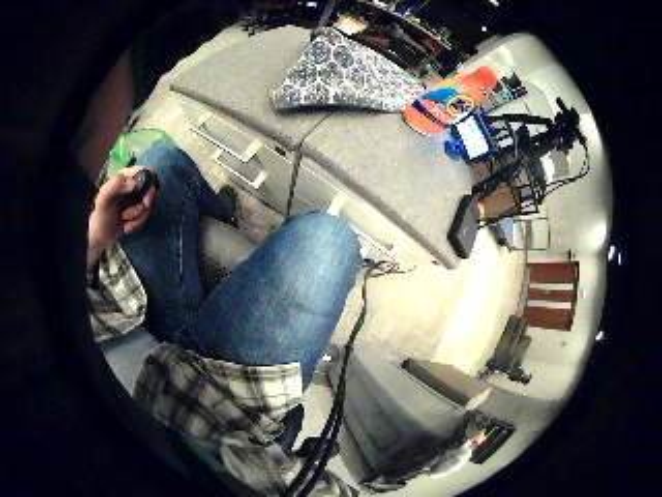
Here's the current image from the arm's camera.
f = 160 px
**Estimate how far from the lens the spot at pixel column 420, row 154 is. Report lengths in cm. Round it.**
~26 centimeters.

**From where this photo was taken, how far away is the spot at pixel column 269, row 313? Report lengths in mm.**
~145 millimeters.

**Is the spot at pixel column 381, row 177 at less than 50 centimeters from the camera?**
Yes.

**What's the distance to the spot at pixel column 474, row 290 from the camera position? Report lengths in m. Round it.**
~1.07 meters.

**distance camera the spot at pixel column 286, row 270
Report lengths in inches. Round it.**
~7 inches.

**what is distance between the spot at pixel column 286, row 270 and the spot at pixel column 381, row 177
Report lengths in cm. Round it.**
~19 centimeters.

